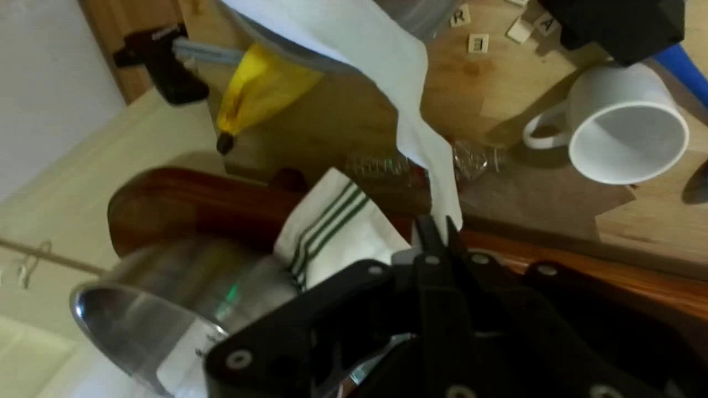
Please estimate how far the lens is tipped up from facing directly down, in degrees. 46 degrees
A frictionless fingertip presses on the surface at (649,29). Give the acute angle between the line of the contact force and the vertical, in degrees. 17 degrees
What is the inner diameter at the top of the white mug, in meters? 0.074 m
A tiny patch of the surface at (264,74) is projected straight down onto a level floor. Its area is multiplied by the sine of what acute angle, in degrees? 70 degrees
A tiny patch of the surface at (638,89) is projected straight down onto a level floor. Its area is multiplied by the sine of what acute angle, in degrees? 3 degrees
